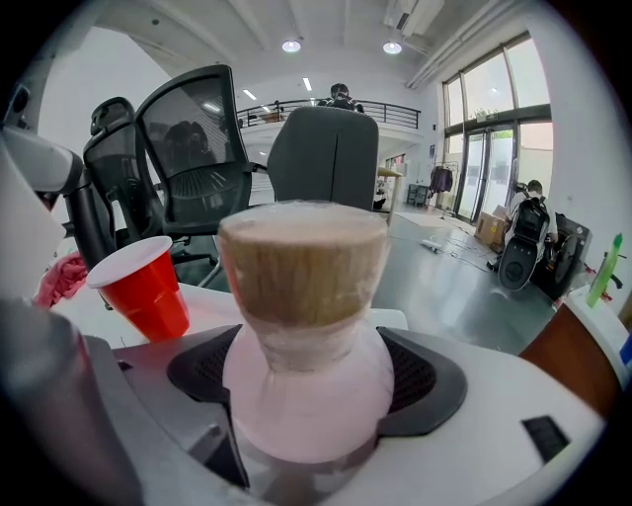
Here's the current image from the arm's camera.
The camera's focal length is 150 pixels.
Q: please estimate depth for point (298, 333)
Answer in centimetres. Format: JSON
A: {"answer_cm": 6}
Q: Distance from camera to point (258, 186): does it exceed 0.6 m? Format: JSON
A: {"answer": true}
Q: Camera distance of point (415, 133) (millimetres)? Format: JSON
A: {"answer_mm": 3358}
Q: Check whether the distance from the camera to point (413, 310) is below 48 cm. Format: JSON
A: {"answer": false}
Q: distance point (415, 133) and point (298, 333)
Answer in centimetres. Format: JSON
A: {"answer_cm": 587}
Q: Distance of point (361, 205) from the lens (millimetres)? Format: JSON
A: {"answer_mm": 560}
